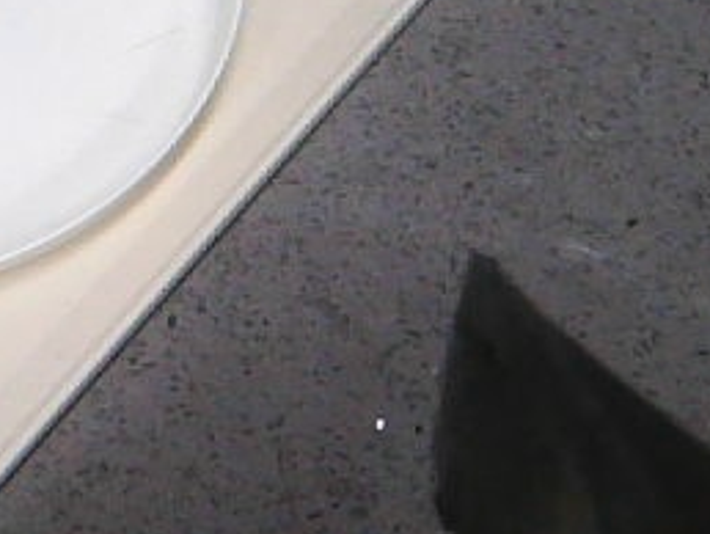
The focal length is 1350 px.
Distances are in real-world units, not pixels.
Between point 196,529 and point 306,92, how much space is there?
116mm

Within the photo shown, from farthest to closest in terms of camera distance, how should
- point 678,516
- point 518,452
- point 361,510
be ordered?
point 361,510
point 518,452
point 678,516

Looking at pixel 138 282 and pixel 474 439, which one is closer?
pixel 474 439

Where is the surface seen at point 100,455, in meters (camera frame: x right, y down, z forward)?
(-0.058, 0.043, 0.312)

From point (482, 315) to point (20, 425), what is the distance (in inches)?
8.42

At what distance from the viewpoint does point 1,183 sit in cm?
33.7

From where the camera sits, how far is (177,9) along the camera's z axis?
14.19 inches

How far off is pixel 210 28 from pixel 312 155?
0.04 meters

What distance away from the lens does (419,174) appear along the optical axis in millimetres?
348

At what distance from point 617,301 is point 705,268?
0.076ft

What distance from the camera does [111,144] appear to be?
342 millimetres

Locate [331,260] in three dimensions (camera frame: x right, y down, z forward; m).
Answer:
(-0.006, -0.002, 0.337)

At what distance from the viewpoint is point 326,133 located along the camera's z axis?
0.35m

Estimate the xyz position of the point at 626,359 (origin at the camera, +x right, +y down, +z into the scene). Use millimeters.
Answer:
(61, 20, 329)

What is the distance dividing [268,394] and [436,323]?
0.143 feet

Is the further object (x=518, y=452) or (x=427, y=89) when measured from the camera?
(x=427, y=89)

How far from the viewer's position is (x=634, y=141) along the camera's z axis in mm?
355

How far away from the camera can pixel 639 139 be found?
1.165ft

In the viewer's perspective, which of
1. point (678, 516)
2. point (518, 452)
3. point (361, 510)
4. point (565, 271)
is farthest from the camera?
point (565, 271)

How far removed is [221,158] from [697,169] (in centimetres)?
11.8

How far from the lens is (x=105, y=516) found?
307 mm

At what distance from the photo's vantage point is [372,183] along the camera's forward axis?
346mm

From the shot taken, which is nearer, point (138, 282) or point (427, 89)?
point (138, 282)
